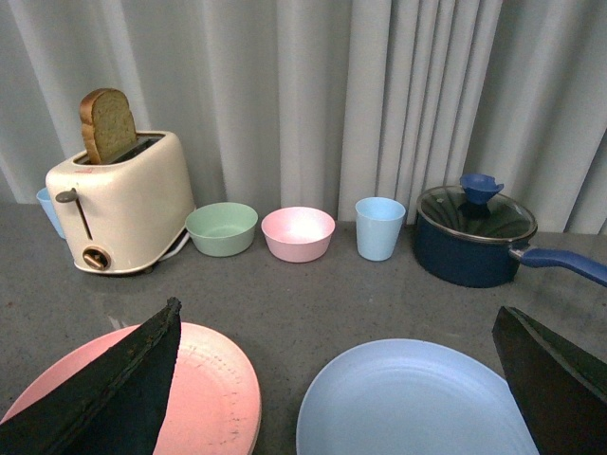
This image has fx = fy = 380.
Before approaching the light blue plate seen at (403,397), the arm must first move 93 mm to the right and 269 mm down.
The camera depth at the light blue plate is 384 mm.
